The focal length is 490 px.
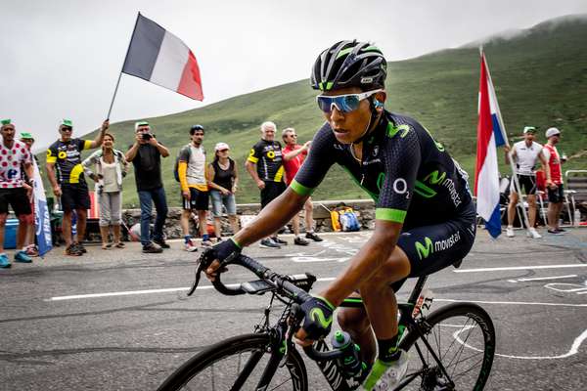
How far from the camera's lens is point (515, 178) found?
1048cm

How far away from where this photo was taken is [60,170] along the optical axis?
8242 mm

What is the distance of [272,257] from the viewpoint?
826 centimetres

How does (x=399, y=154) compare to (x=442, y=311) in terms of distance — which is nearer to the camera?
(x=399, y=154)

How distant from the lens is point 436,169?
8.30 feet

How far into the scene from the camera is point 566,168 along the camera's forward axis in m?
37.4

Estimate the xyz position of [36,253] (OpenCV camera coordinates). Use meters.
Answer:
(-4.22, 0.96, 8.06)

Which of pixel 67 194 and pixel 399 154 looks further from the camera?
pixel 67 194

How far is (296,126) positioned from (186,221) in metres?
70.2

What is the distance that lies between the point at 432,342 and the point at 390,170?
113 centimetres

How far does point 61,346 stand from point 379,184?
3.07 meters

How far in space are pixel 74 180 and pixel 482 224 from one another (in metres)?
9.60

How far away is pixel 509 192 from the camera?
12.6 m

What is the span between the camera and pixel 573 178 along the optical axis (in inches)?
535

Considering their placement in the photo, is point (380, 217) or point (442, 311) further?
point (442, 311)

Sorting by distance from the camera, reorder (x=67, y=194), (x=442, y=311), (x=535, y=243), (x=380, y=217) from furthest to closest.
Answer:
1. (x=535, y=243)
2. (x=67, y=194)
3. (x=442, y=311)
4. (x=380, y=217)

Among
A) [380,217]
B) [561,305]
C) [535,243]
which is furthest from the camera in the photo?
[535,243]

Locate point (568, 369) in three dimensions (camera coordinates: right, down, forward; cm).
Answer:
(205, 130, 364)

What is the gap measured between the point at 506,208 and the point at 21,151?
10.7 m

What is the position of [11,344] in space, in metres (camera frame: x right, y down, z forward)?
(-2.33, 1.23, 4.04)

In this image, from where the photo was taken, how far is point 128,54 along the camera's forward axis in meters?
8.10

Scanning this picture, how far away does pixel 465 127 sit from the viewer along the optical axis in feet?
203

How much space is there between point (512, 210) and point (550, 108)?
63.7m
